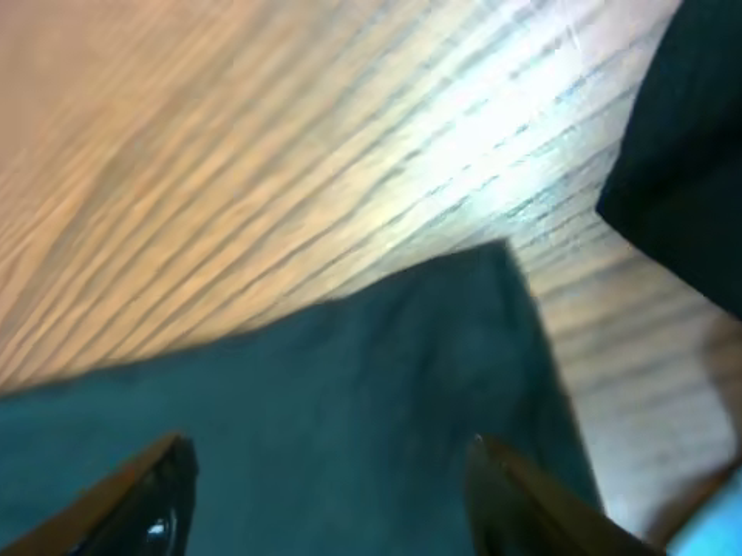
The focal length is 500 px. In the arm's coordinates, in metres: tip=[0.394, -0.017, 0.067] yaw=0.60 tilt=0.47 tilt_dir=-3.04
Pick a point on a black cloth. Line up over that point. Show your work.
Black cloth: pixel (722, 162)
Spot straight below the gripper: (422, 341)
Offset right in the image ≈ 0.067 m
Offset up in the image ≈ 0.056 m
Image right, in the arm's axes = (cos(yaw), sin(yaw)) = (cos(0.60), sin(0.60)) = (0.825, 0.565)
Image up, in the arm's axes = (-sin(yaw), cos(yaw)) = (-0.565, 0.825)
Move = offset right × image right + offset up × image up = 0.067 × (0.825, 0.565) + 0.056 × (-0.565, 0.825) = (0.024, 0.084) m
Goal = tip + move = (0.394, -0.017) + (0.024, 0.084) = (0.418, 0.067) m
Distance to move = √(0.024² + 0.084²) = 0.087 m
Lined up already (within 0.02 m)? 0.087 ≥ 0.02, so no
